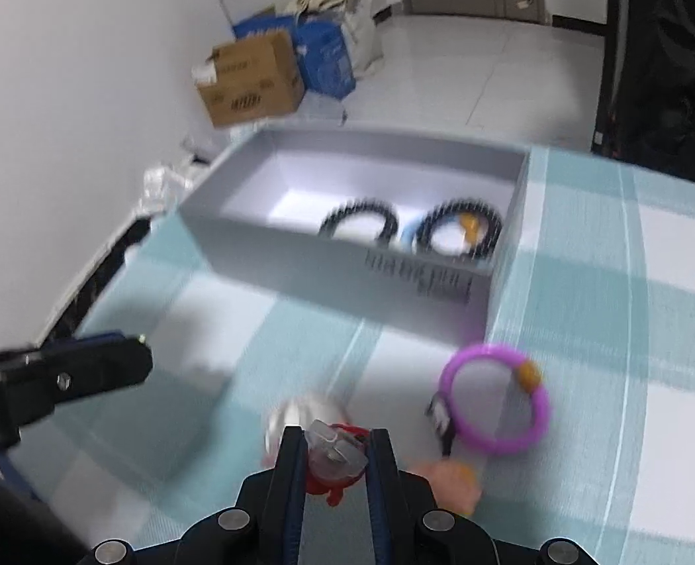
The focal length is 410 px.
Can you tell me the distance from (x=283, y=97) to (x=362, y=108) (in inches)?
13.65

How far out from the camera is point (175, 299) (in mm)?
264

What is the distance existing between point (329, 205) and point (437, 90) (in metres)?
1.25

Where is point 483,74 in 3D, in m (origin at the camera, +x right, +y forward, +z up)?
(0.520, 1.370, 0.816)

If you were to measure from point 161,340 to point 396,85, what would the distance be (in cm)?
142.4

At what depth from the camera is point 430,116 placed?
46.96 inches

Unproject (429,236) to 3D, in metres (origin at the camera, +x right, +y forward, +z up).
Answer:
(0.049, 0.240, 0.028)

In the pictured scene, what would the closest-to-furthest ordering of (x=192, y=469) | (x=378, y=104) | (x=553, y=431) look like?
(x=553, y=431) < (x=192, y=469) < (x=378, y=104)

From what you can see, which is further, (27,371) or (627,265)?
(627,265)

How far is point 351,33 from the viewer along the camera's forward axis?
1.30 metres

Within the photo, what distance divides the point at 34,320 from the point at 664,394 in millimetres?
1151

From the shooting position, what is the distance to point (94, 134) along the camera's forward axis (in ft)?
2.82

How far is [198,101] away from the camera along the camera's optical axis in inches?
44.23

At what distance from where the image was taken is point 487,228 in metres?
0.23

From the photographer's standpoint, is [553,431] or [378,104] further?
[378,104]

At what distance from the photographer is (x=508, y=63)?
55.89 inches

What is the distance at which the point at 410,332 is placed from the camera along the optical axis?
0.20m

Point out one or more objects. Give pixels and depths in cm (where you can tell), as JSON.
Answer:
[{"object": "small black-and-white charm", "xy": [439, 414], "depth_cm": 15.8}, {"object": "purple bracelet", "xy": [496, 401]}]
